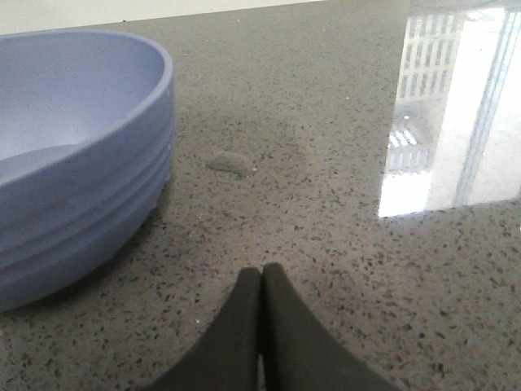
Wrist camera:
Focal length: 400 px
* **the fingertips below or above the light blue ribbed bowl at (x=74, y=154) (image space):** below
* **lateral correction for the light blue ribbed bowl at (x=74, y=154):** left
